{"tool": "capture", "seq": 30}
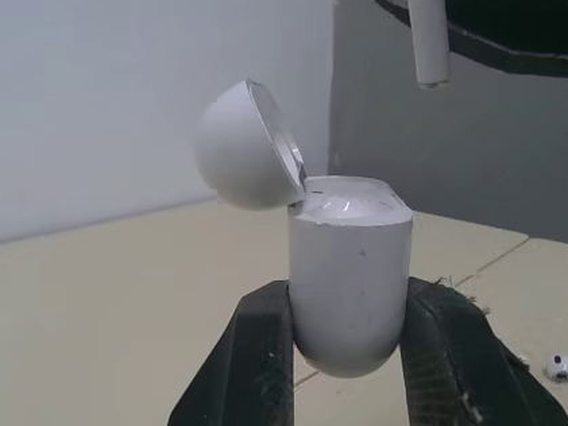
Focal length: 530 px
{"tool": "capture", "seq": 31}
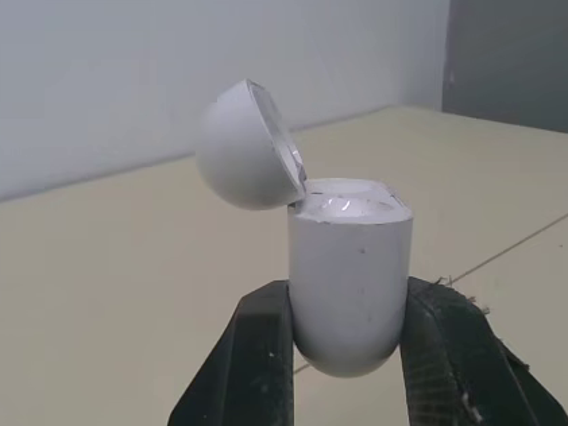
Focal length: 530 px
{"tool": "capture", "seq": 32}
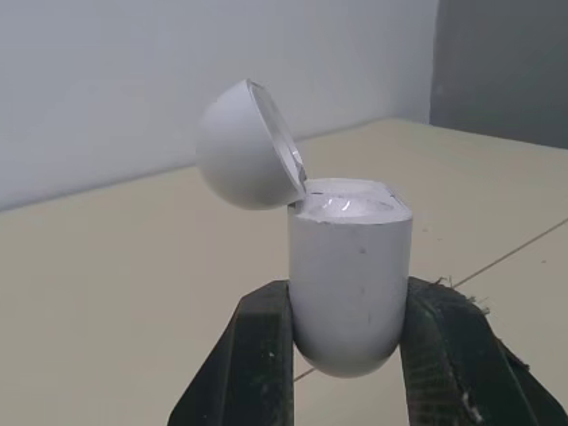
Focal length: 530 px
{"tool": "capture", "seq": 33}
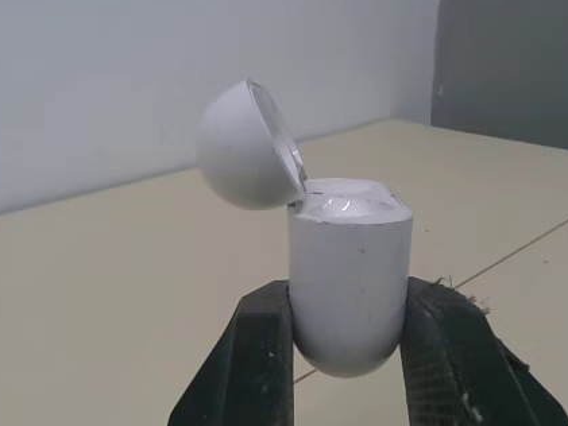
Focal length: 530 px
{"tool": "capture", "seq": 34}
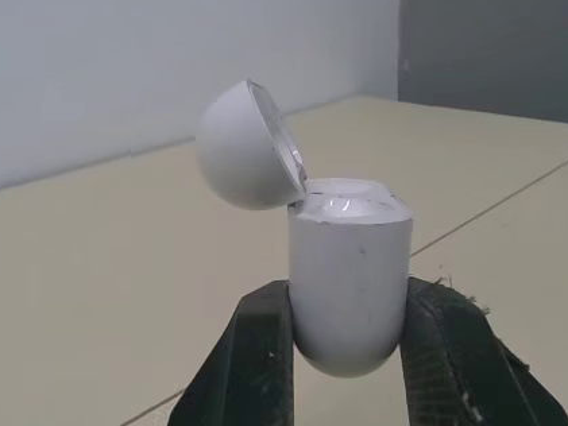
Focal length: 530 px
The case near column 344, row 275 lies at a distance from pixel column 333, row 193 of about 1.3 centimetres.
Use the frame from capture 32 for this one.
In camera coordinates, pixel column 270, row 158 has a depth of 7.8 centimetres.
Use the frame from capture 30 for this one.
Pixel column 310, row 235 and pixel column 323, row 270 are 0.6 centimetres apart.
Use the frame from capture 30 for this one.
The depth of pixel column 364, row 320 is 8.1 centimetres.
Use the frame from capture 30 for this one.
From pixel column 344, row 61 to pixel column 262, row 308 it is 84.1 centimetres.
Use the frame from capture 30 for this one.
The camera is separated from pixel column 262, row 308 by 8.4 centimetres.
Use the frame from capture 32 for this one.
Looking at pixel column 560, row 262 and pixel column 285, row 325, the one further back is pixel column 560, row 262.
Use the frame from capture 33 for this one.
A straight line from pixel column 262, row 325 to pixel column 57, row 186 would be 56.1 centimetres long.
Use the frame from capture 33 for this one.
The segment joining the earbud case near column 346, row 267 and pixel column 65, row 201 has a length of 54.3 centimetres.
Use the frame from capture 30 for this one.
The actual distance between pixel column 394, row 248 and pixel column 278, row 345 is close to 2.4 centimetres.
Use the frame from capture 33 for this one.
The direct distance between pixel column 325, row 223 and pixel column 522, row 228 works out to 41.2 centimetres.
